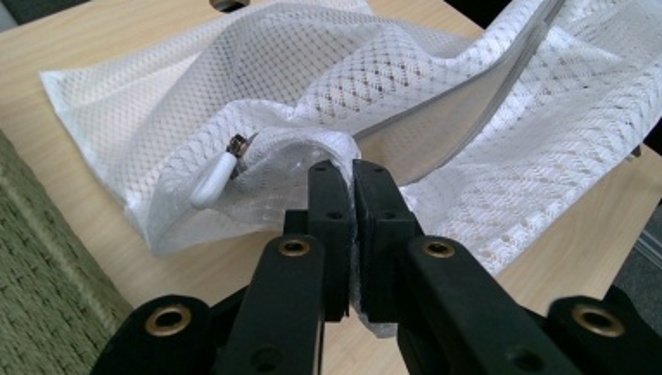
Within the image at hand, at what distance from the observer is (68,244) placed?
0.697ft

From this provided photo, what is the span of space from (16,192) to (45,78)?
226 mm

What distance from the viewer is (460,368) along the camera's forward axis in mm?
54

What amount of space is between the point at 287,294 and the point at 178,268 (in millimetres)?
265

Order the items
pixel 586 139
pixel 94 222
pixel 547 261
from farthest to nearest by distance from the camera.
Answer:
pixel 547 261
pixel 94 222
pixel 586 139

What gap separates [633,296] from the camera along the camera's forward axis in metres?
1.115

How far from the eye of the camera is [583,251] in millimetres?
374

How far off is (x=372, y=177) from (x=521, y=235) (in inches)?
2.58

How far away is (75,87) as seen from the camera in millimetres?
357

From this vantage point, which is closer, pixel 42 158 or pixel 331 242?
pixel 331 242

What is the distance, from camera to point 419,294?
69 mm

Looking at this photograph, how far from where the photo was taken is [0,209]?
289 mm

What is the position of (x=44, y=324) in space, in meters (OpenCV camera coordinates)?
(-0.204, 0.097, 0.256)

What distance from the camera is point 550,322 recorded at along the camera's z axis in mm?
62

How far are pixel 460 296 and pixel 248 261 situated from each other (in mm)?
267

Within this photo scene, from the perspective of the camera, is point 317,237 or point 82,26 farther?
point 82,26

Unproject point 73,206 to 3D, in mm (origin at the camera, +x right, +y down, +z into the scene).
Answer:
(-217, 16, 306)

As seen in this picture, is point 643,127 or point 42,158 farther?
point 42,158

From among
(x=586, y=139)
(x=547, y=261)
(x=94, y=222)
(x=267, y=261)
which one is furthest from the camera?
(x=547, y=261)

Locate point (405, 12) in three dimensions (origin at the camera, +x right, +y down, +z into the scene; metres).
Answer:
(0.100, -0.237, 0.510)

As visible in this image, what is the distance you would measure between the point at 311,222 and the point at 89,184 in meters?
0.312

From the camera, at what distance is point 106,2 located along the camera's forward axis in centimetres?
42.9

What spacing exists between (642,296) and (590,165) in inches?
51.67
